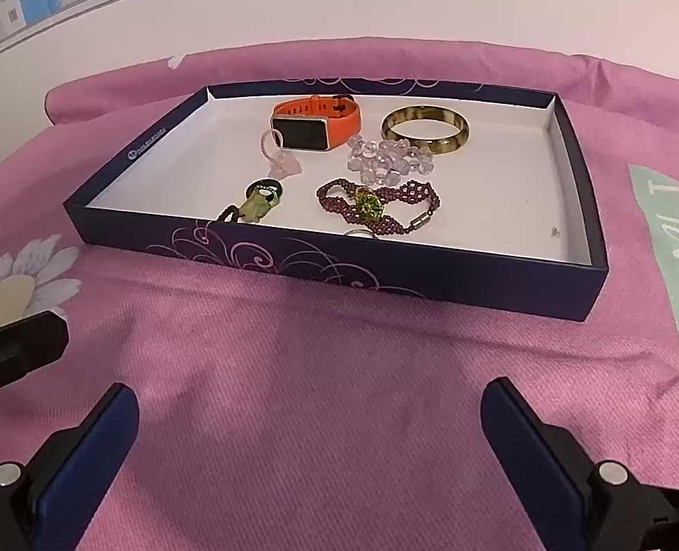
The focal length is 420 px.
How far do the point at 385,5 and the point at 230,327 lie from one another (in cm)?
32.2

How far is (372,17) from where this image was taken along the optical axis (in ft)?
1.121

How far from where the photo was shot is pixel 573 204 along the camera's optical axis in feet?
0.656

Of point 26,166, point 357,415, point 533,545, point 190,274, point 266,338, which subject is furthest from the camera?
point 26,166

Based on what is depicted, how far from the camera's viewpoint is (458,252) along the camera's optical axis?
0.156 metres

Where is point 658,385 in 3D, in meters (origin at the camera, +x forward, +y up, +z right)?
(0.131, -0.044, 0.130)

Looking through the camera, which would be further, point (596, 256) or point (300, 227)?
point (300, 227)

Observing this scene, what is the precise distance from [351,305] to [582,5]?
333 millimetres

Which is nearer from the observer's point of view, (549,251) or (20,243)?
(549,251)

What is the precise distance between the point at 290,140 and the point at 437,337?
0.599ft

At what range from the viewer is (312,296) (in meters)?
0.190

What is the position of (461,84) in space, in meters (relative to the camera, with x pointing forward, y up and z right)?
(0.279, 0.139, 0.091)

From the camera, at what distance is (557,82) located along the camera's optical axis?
0.304m

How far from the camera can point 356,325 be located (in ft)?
0.578

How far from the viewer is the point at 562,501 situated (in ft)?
0.216

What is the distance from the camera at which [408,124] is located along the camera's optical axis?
0.297 m

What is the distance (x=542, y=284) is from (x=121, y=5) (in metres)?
0.532

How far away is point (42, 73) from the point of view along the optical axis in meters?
0.492

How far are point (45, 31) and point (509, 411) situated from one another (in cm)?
70.5

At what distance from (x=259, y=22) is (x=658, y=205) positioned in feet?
1.285

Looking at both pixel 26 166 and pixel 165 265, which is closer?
pixel 165 265

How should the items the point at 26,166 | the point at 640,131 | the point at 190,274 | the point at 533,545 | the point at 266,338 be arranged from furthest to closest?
1. the point at 26,166
2. the point at 640,131
3. the point at 190,274
4. the point at 266,338
5. the point at 533,545

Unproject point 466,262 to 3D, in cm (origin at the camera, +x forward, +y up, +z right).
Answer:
(15.8, 0.5, 4.9)
